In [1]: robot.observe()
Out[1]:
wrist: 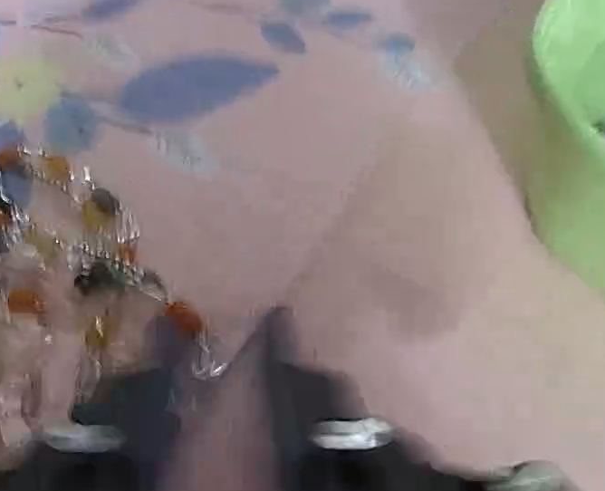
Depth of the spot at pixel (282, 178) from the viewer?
Maybe 15.4 cm.
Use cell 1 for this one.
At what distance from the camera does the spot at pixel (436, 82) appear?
About 18.1 cm.
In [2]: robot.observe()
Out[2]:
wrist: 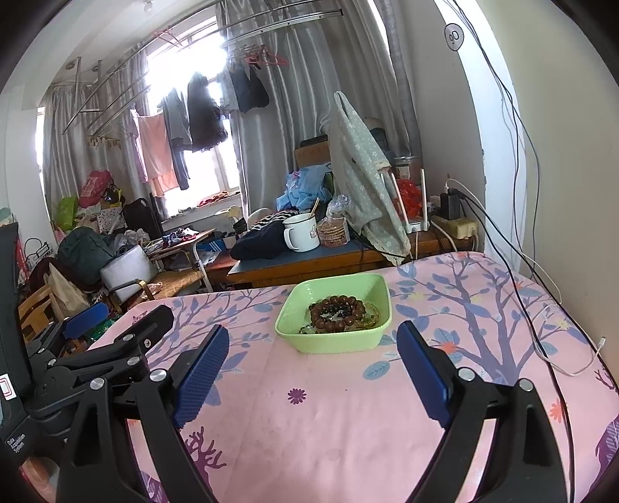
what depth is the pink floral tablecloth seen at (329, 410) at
It's roughly 24.8 cm from the lens.
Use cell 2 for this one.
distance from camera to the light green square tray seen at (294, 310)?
Depth: 41.8 cm.
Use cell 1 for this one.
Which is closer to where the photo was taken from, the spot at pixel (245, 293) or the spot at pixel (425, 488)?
The spot at pixel (425, 488), it seems.
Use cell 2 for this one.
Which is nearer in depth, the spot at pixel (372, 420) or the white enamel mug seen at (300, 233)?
The spot at pixel (372, 420) is the nearer one.
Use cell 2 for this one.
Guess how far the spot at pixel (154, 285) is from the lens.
The camera is 145.7 cm from the spot at pixel (154, 285).
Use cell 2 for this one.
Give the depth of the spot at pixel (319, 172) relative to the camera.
112.0 cm or so.
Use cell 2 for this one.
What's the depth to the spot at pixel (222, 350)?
The depth is 10.6 cm.
